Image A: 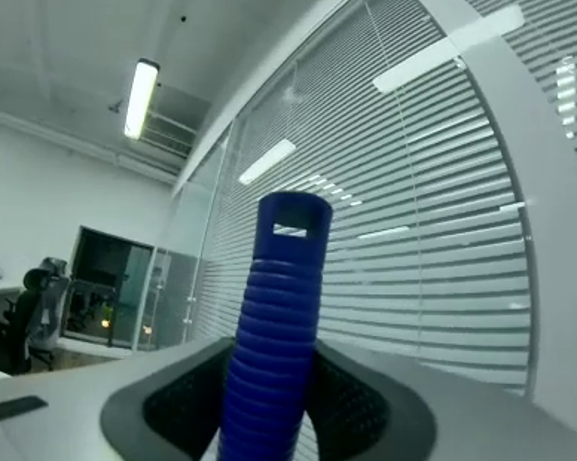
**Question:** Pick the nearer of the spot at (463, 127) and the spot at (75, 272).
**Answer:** The spot at (463, 127) is closer to the camera.

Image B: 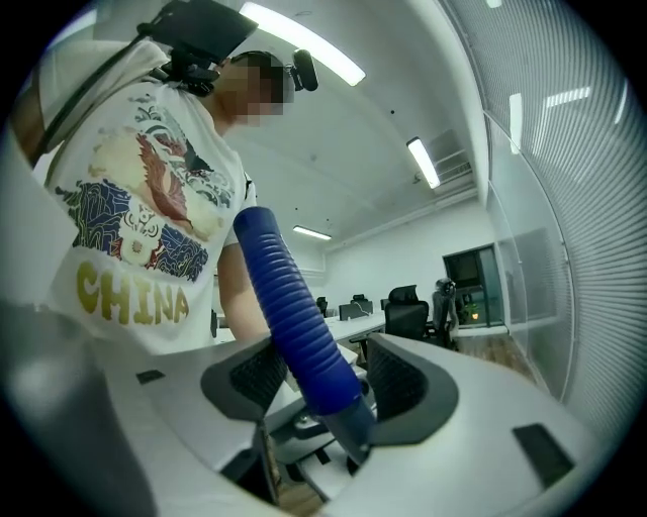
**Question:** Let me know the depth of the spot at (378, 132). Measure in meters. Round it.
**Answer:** 2.1 m.

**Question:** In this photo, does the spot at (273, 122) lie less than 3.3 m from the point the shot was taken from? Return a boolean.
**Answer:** true

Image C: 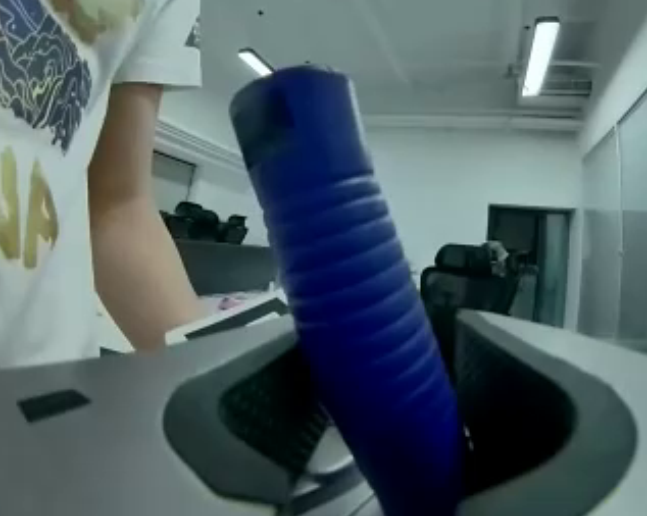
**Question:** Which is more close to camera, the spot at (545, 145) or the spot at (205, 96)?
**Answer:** The spot at (545, 145).

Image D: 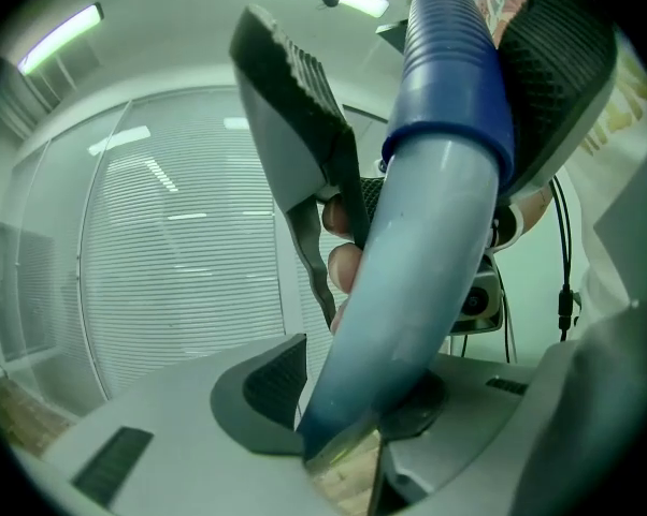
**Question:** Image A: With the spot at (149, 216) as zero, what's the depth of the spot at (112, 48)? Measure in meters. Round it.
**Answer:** Estimated -1.5 m.

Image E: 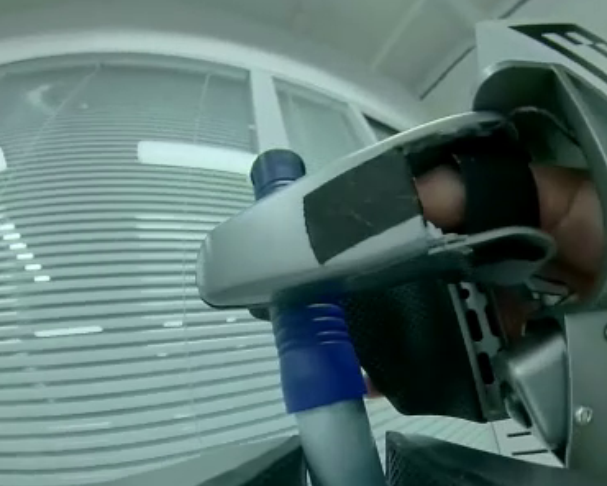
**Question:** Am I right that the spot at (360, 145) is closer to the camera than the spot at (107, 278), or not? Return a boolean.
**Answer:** false

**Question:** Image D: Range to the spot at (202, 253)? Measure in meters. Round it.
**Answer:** About 0.6 m.

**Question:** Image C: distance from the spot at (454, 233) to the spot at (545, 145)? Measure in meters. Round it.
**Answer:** Roughly 1.8 m.

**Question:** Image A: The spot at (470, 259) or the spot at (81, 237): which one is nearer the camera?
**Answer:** the spot at (470, 259)

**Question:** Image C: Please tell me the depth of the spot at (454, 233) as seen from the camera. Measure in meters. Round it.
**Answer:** It's roughly 4.0 m from the lens.

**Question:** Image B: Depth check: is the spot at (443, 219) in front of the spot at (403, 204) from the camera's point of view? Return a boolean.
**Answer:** true

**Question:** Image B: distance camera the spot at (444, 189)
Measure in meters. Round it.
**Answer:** 2.7 m, roughly.

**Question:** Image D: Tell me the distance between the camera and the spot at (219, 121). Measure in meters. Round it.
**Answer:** 0.7 m.

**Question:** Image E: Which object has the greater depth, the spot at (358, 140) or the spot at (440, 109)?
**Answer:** The spot at (440, 109) is more distant.

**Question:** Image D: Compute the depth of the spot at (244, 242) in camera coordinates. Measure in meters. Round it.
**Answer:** Depth: 0.7 m.

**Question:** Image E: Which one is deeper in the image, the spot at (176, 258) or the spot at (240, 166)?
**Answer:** The spot at (240, 166).

